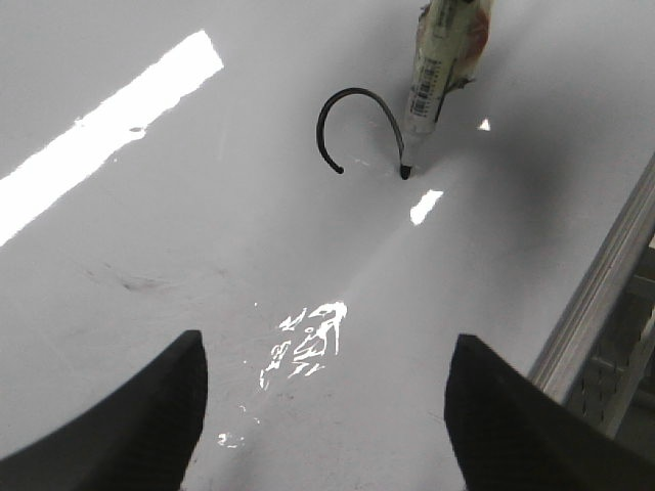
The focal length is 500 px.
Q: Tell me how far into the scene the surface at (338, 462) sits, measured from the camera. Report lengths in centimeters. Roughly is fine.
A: Close to 18 centimeters.
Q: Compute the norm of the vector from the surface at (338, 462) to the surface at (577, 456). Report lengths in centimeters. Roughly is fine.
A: Roughly 12 centimeters in a straight line.
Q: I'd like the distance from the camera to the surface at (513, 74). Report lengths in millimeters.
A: Approximately 268 millimeters.
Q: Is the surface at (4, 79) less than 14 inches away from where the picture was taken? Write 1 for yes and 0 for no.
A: 1
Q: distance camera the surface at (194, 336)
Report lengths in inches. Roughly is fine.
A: Close to 4 inches.
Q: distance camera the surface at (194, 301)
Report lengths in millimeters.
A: About 184 millimeters.
